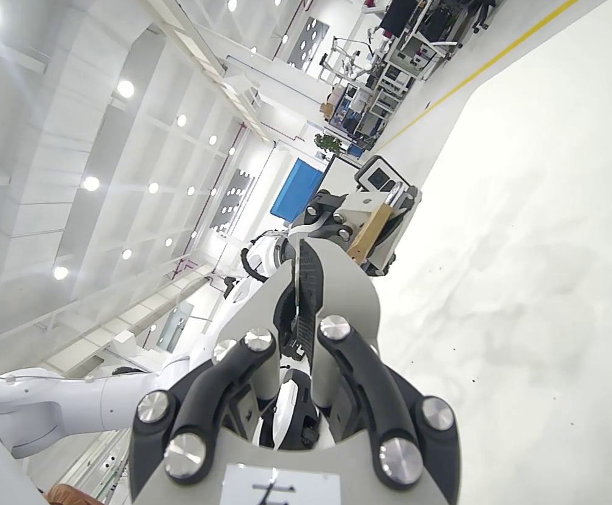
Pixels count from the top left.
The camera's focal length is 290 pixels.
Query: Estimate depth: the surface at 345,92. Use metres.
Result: 5.69 metres.
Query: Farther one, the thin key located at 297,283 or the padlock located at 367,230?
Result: The padlock.
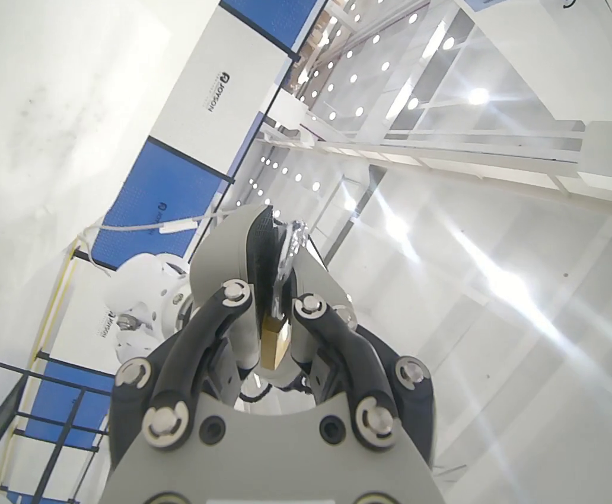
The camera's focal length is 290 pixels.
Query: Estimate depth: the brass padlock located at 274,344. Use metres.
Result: 0.12 metres.
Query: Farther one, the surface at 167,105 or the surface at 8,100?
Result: The surface at 167,105.
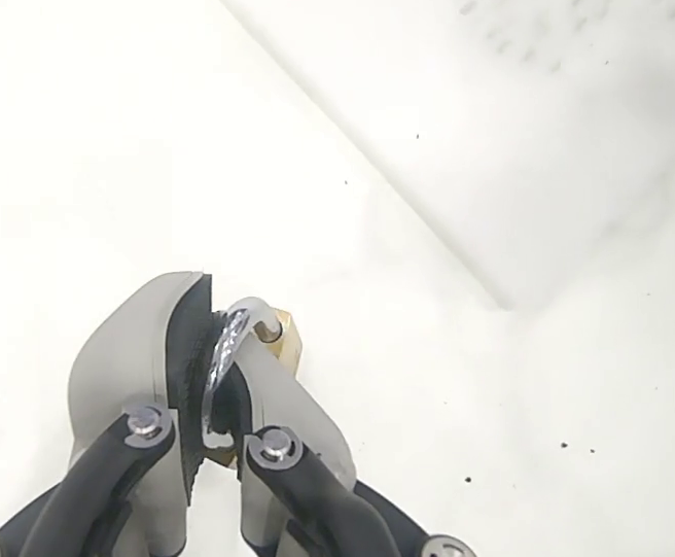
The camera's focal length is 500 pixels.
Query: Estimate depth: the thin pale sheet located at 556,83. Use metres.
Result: 0.22 metres.
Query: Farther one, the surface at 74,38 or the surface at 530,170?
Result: The surface at 530,170.
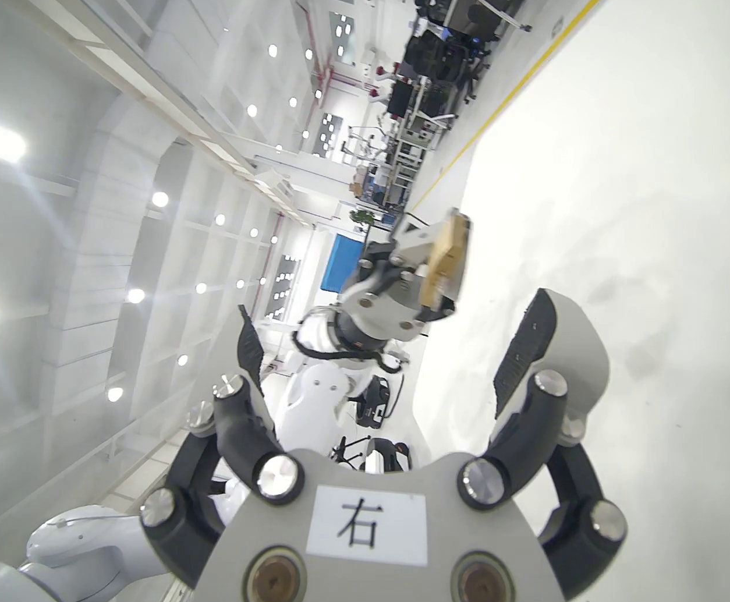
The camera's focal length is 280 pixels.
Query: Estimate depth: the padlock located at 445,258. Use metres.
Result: 0.15 metres.
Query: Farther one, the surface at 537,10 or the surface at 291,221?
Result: The surface at 291,221.
